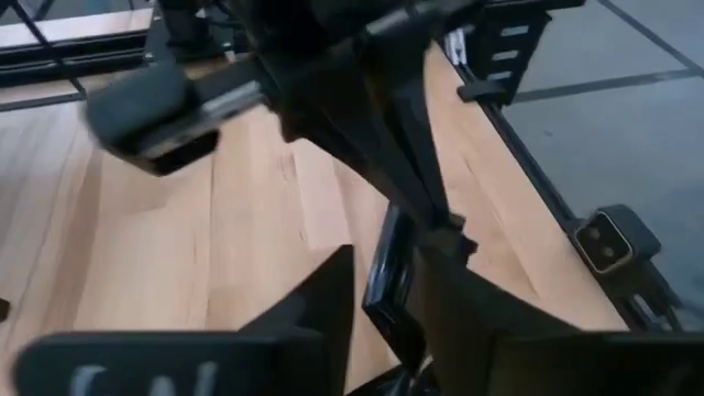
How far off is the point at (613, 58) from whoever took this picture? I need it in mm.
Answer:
Roughly 1934 mm.
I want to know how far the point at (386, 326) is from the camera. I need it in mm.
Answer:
151 mm from the camera.
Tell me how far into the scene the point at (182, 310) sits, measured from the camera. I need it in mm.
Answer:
Around 302 mm.
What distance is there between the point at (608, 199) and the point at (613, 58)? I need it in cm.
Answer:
105.4 cm or so.
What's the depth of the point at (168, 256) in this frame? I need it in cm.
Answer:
The depth is 33.2 cm.
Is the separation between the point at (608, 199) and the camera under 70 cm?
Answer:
No.
